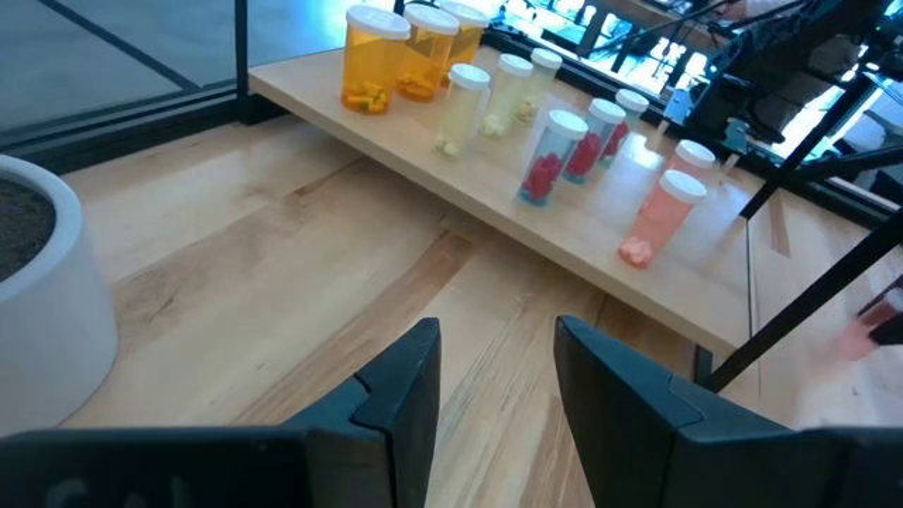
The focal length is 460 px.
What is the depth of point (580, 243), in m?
0.297
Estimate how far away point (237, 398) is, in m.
0.201
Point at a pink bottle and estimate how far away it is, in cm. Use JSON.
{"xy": [679, 191], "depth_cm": 26.3}
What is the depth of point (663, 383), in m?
0.071
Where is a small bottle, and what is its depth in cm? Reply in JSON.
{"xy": [566, 127], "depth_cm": 27.7}
